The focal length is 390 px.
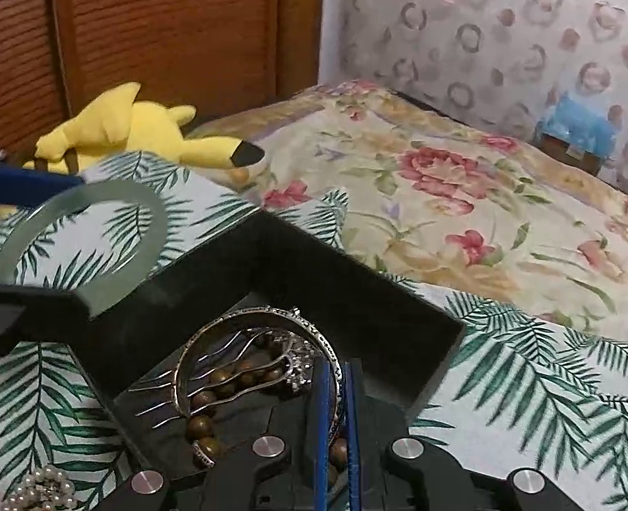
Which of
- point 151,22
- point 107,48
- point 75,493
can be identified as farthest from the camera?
point 151,22

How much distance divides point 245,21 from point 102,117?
69.4 cm

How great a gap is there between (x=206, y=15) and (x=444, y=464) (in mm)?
1185

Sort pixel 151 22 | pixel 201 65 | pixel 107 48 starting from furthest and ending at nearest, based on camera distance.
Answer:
pixel 201 65 > pixel 151 22 > pixel 107 48

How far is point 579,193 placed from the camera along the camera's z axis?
92.4 cm

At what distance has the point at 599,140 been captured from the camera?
1345 mm

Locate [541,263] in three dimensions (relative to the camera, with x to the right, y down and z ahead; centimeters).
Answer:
(46.6, 1.2, 70.0)

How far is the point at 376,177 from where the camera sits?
0.920 metres

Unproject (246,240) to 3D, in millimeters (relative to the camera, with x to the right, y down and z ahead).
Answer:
(-37, -8, 212)

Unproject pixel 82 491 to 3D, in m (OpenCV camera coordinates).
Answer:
(-0.119, 0.115, 0.142)

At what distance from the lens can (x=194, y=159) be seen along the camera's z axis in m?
0.709

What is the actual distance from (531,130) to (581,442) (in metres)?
1.881

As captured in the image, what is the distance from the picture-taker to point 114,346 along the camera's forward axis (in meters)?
0.170

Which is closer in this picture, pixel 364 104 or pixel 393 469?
pixel 393 469

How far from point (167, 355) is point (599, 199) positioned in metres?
1.178

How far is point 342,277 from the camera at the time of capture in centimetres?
18.8

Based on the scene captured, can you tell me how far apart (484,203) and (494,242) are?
0.154 metres

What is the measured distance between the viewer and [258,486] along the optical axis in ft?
0.225

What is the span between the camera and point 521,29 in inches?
55.01

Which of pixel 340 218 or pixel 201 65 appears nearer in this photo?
pixel 340 218

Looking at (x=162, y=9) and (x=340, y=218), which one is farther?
(x=162, y=9)

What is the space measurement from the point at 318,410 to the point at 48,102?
3.290 feet

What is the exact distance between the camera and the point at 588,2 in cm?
111.3
